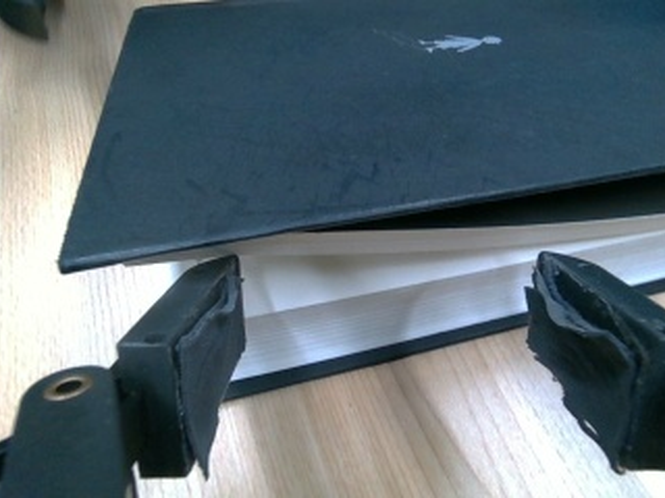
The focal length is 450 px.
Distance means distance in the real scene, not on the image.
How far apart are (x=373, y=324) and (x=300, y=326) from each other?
22 millimetres

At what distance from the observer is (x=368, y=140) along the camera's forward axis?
97 mm

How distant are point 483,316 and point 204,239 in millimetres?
97

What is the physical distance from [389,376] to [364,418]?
1.4 cm

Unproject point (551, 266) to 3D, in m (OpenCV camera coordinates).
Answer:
(0.042, 0.003, 0.085)

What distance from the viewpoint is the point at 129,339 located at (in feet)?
0.211

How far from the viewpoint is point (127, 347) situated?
0.206 feet

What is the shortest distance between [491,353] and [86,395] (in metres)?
0.112

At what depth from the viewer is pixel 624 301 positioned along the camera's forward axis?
0.071 m

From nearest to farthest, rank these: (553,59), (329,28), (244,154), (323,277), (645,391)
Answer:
(645,391) < (244,154) < (323,277) < (553,59) < (329,28)

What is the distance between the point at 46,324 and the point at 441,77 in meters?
0.139

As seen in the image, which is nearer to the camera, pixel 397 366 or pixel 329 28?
pixel 397 366

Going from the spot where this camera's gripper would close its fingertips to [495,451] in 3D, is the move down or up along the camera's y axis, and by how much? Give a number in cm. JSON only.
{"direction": "down", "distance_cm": 4.9}

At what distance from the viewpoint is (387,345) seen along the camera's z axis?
0.138 metres

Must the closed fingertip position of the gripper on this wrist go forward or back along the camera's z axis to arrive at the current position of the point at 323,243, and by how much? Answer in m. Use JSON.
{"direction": "back", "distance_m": 0.022}

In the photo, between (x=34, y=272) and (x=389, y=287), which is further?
(x=34, y=272)

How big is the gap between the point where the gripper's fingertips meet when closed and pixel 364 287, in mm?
16

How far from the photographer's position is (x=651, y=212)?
11.0 centimetres

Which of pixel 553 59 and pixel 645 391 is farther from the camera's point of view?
pixel 553 59

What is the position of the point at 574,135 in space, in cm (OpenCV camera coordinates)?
(5.3, -2.5, 9.6)

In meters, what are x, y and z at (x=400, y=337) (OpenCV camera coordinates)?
(0.021, 0.027, 0.138)

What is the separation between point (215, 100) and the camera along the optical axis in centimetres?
11.4

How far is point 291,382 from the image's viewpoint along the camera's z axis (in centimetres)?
13.2

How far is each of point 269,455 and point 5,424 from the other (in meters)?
0.069

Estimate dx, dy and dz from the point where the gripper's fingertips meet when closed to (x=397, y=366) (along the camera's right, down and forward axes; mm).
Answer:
(6, 29, 23)

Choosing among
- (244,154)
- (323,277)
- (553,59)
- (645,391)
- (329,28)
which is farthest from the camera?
(329,28)

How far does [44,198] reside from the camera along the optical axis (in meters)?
0.170
